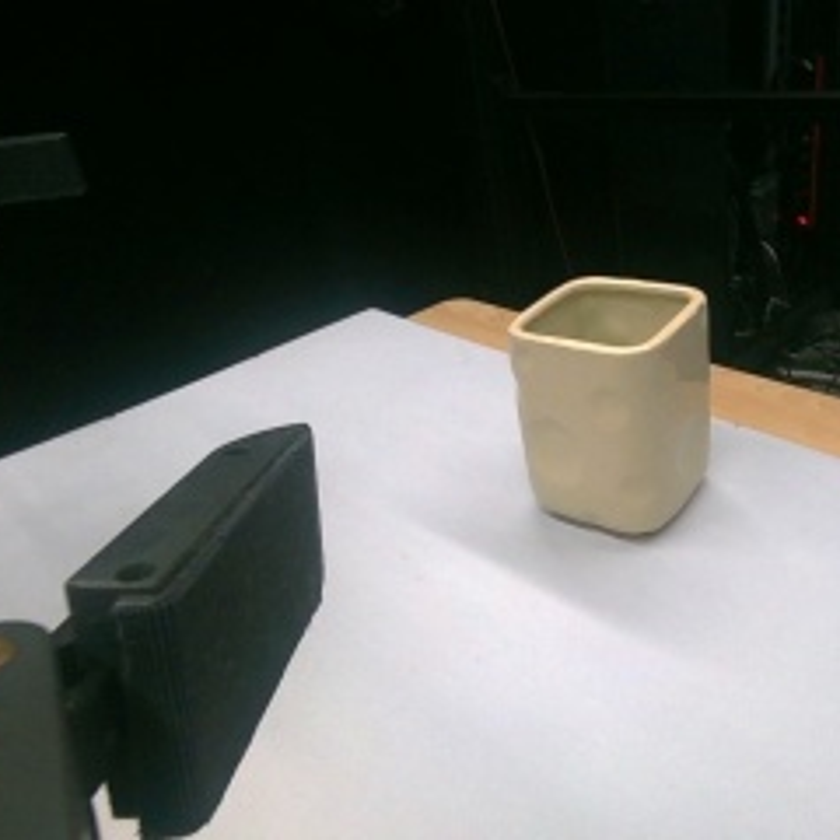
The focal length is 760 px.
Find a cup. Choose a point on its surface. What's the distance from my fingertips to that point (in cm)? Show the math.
Where the fingertips would meet: at (580, 463), depth ≈ 11.2 cm
Cup: at (614, 404), depth ≈ 34.3 cm
Forward = object depth - fingertip depth = 34.3 - 11.2 = 23.1 cm
Right of the fingertips ≈ 3.3 cm
Down from the fingertips ≈ -1.3 cm
Distance = sqrt(forward^2 + right^2 + down^2) = sqrt(23.1^2 + 3.3^2 + (-1.3)^2) = 23.4 cm
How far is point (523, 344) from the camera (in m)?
0.357
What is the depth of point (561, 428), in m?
0.367
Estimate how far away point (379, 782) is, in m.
0.280
